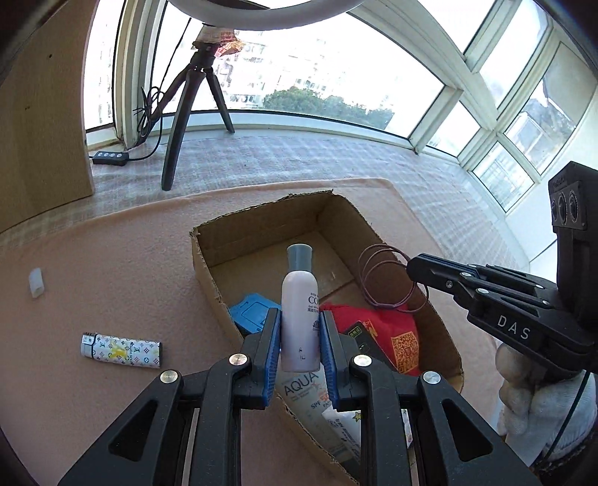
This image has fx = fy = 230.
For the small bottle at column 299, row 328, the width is 0.019 meters.
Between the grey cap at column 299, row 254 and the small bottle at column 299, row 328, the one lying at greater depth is the grey cap.
